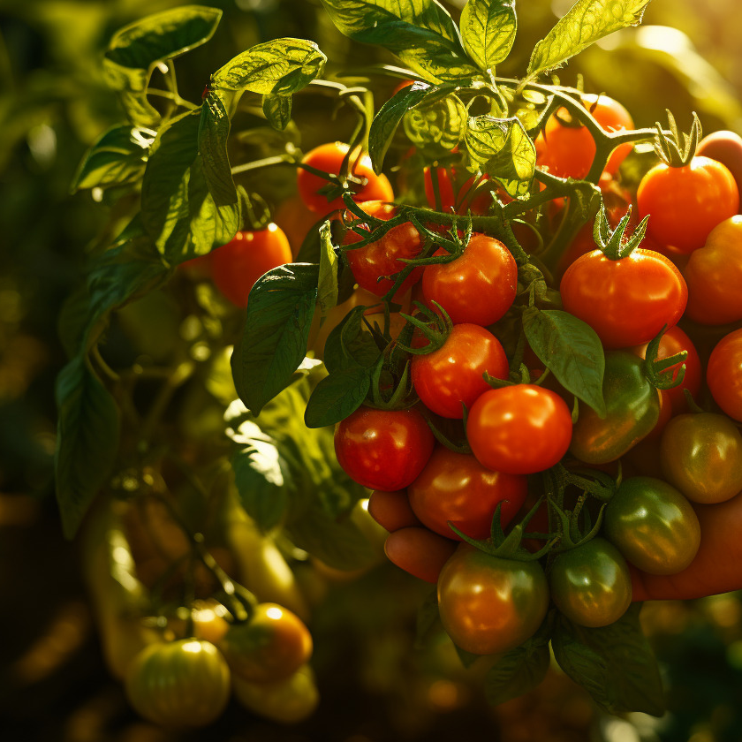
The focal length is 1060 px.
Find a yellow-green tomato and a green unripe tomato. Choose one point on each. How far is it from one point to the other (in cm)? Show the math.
Yellow-green tomato: at (490, 601), depth ~ 28.8 cm
Green unripe tomato: at (620, 412), depth ~ 29.3 cm
Offset across the image ~ 6.2 cm
Depth offset = 29.3 - 28.8 = 0.5 cm
Straight-line distance = sqrt(offset across the image**2 + depth offset**2) = sqrt(6.2**2 + 0.5**2) = 6.2 cm
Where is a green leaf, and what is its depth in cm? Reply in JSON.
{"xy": [82, 442], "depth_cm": 31.6}
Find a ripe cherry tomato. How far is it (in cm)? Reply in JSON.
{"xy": [624, 296], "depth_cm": 29.1}
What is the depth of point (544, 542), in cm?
31.7
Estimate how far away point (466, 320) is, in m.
0.29
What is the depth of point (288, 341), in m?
0.28
